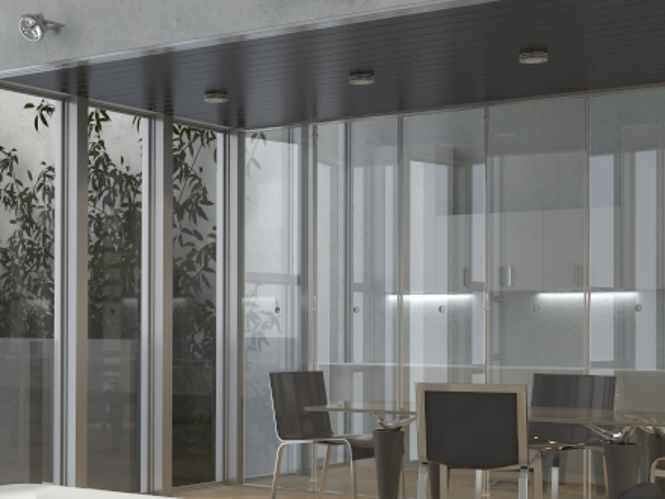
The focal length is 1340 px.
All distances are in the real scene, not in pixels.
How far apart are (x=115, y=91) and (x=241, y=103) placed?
0.94 meters

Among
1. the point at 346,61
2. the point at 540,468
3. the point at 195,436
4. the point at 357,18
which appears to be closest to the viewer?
the point at 357,18

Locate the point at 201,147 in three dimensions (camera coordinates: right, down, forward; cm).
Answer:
(-98, -76, 1000)

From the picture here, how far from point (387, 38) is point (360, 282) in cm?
285

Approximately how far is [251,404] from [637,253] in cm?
308

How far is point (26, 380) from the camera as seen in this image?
27.2 feet

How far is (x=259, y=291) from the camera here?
33.1ft

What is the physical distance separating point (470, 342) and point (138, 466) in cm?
244

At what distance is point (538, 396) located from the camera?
8.29 meters

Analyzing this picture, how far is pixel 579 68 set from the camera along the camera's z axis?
8046 millimetres

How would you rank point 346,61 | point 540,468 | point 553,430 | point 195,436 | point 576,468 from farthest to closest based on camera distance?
point 195,436 → point 576,468 → point 553,430 → point 346,61 → point 540,468

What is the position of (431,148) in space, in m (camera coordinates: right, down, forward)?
(0.67, -0.69, 9.40)

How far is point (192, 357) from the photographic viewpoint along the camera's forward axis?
9.82 m

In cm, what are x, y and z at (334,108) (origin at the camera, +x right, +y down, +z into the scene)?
(1, -96, 929)

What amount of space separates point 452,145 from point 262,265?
1.74m

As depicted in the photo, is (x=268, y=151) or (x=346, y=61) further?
(x=268, y=151)

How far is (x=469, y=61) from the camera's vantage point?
7.75 m

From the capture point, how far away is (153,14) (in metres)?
7.18

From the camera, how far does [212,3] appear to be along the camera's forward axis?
6.98m

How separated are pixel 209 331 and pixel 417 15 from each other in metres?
4.04

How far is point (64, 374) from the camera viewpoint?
858 cm

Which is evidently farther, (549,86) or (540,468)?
(549,86)

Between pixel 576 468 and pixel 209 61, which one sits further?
pixel 576 468
